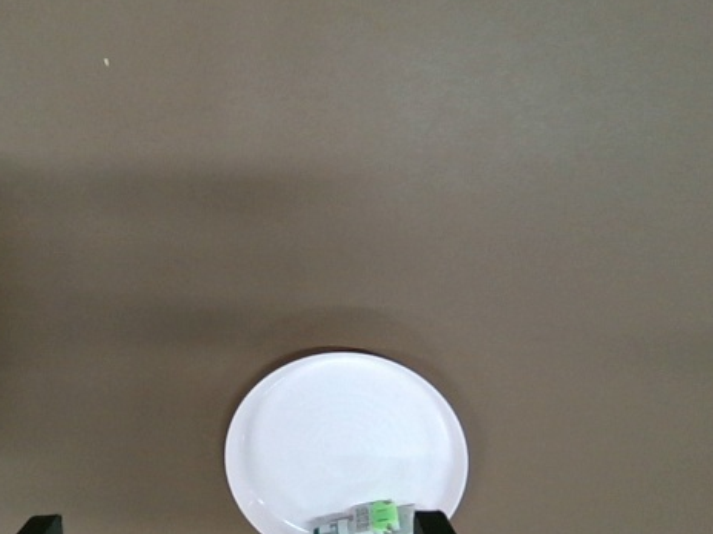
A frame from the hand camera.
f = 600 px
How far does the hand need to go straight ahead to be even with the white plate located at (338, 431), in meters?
0.292 m or so.

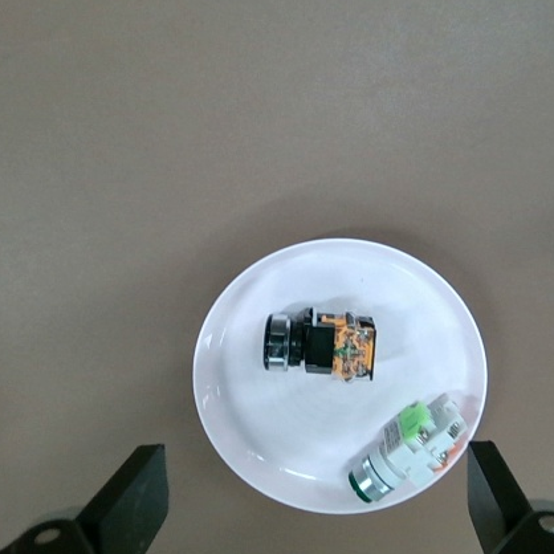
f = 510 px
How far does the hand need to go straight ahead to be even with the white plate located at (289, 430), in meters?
0.171 m or so.

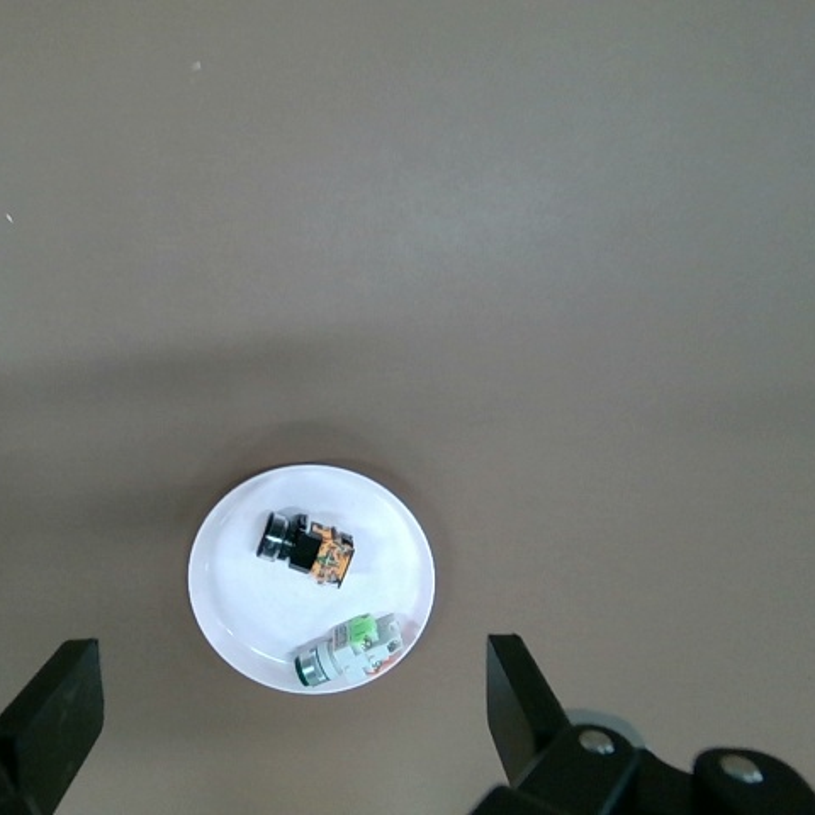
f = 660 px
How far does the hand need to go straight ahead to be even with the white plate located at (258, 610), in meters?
0.331 m or so.

